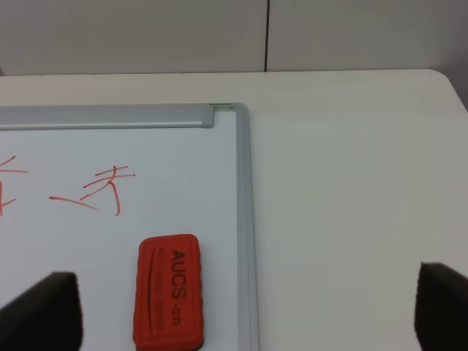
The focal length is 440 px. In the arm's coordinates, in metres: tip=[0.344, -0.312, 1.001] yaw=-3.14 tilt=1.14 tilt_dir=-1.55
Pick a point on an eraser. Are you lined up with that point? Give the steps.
Eraser: at (167, 288)
Going straight down, the gripper lands: below the picture
Gap right in the picture ≈ -0.060 m
Gap up in the picture ≈ 0.129 m
Picture right, in the arm's axes = (cos(yaw), sin(yaw)) = (cos(-3.14), sin(-3.14)) = (-1.000, -0.002)
Picture up, in the arm's axes = (-sin(yaw), cos(yaw)) = (0.002, -1.000)
Move = gap right × picture right + gap up × picture up = -0.060 × (-1.000, -0.002) + 0.129 × (0.002, -1.000) = (0.060, -0.129) m
New position = tip + move = (0.344, -0.312) + (0.060, -0.129) = (0.404, -0.441) m
Distance to move = √(0.060² + (-0.129)²) = 0.142 m
Lined up (within 0.02 m)? 0.142 ≥ 0.02, so no
